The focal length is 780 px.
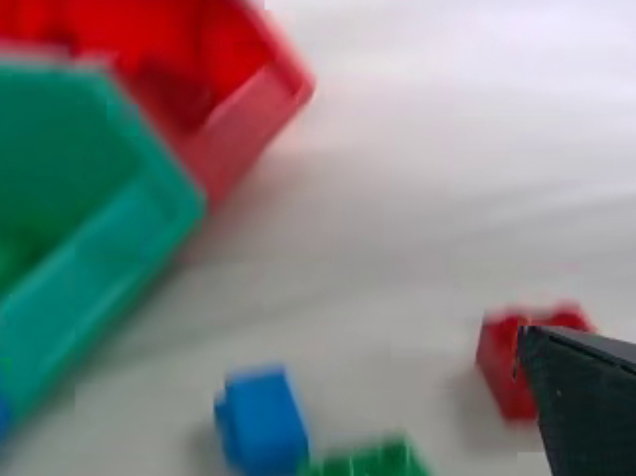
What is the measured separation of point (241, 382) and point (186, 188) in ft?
0.27

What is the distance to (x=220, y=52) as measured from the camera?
39.9 cm

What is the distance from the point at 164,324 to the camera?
0.28 meters

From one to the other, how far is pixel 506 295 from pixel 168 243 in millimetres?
127

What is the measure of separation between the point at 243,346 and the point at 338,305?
4.2cm

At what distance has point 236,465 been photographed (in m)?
0.23

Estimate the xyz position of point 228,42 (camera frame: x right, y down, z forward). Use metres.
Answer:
(-0.046, -0.097, 0.396)

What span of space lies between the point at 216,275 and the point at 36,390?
109 mm

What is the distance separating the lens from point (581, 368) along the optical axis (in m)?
0.09

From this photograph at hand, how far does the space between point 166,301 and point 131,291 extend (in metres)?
0.04

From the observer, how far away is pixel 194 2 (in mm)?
397

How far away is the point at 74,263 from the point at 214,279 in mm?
77

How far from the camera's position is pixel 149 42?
0.41m

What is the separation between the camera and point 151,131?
0.946 feet

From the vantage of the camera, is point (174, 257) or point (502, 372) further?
point (174, 257)

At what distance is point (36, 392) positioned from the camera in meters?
0.21

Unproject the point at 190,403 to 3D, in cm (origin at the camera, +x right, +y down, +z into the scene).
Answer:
(-4.2, 5.5, 25.3)

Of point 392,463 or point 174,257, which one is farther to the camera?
point 174,257

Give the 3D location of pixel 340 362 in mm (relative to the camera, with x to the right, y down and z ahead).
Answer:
(7, 43, 271)

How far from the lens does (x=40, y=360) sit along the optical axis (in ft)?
0.72

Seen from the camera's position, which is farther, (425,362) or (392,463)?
(425,362)
